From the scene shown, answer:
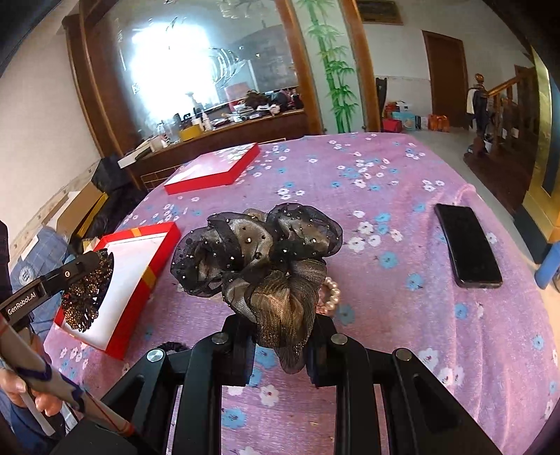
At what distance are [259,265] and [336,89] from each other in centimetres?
99.0

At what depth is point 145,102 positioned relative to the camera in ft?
3.234

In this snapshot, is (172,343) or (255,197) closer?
(172,343)

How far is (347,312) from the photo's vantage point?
7.87 inches

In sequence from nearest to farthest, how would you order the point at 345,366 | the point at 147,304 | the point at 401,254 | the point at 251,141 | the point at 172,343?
the point at 345,366
the point at 172,343
the point at 401,254
the point at 147,304
the point at 251,141

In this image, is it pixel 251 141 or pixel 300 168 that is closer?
pixel 300 168

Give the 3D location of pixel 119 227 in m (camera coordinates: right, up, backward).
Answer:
(-0.462, 0.042, -0.509)

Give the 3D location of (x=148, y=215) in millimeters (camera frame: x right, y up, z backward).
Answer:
(-353, 71, -514)

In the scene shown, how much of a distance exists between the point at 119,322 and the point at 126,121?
1509 mm

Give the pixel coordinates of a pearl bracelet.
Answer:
[334, 294]

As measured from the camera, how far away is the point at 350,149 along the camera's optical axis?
0.527m

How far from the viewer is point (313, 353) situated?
73 mm

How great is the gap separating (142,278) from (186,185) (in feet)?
1.153

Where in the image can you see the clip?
[88, 291]

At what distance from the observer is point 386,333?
170mm

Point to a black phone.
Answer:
(467, 245)

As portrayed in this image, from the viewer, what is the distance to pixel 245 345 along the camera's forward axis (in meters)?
0.076

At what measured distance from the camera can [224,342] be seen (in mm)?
75

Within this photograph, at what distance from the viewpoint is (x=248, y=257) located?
0.096m

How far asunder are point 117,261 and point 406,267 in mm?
513
